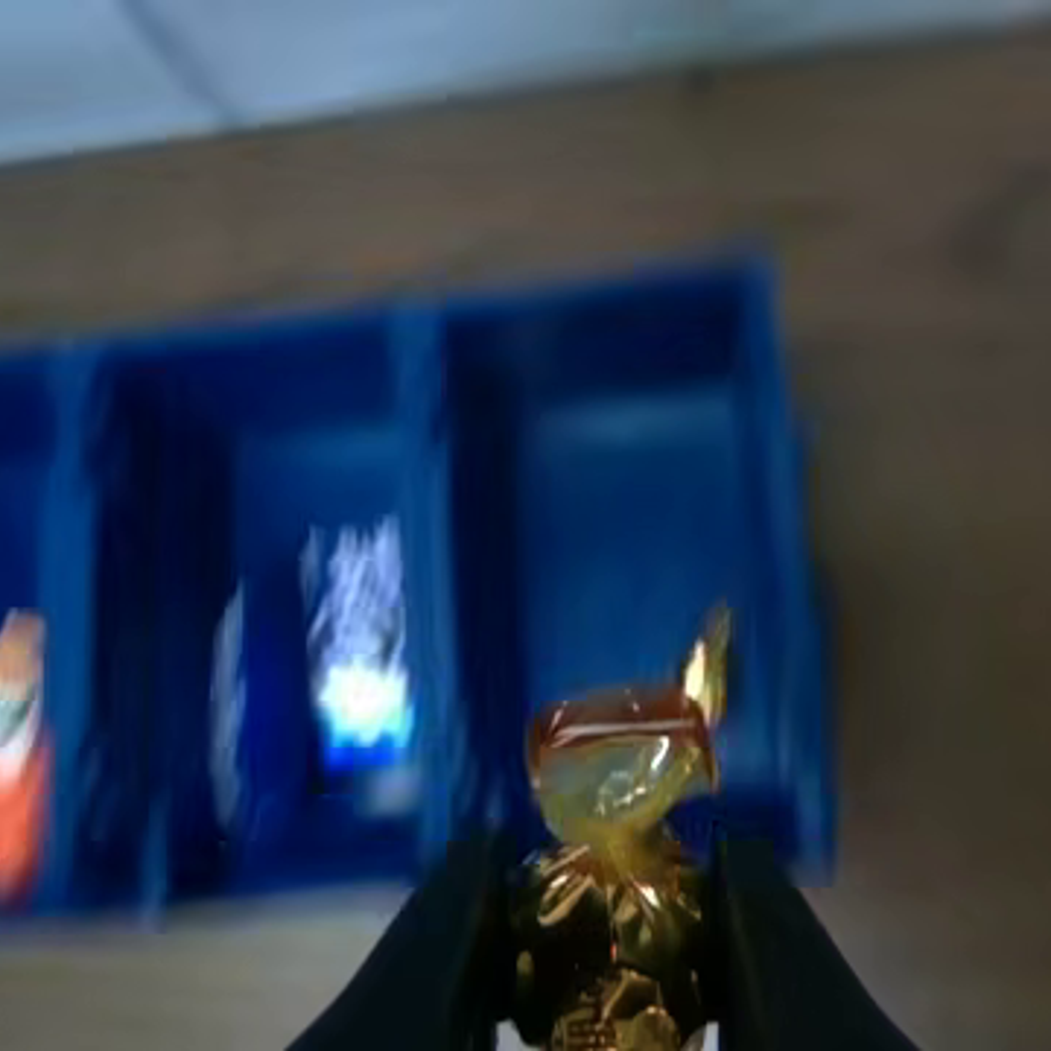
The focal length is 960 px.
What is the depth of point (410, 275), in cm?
35.4
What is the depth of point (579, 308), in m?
0.261
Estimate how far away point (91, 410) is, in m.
0.256
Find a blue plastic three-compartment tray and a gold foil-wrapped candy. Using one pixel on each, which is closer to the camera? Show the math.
Blue plastic three-compartment tray: pixel (80, 480), depth ≈ 25.0 cm
Gold foil-wrapped candy: pixel (611, 891), depth ≈ 8.3 cm
Compare the depths: 8.3 < 25.0
Closer to the camera: gold foil-wrapped candy
